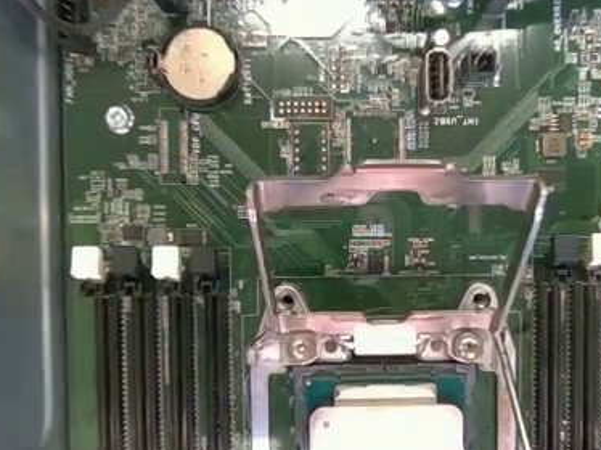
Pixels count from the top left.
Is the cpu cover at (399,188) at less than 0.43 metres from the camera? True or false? true
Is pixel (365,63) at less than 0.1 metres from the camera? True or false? false
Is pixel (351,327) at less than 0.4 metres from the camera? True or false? true
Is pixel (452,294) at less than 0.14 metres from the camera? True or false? false
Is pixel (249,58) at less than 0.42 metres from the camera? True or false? true
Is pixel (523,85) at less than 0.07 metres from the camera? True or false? false
